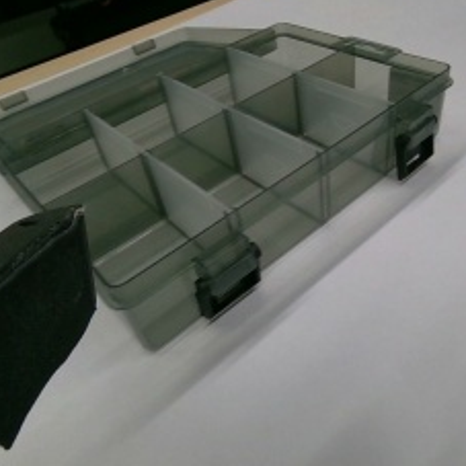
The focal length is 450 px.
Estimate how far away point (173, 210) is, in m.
0.207
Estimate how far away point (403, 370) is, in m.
0.153
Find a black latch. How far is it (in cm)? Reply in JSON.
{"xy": [228, 267], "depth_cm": 16.0}
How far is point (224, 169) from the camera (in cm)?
23.9
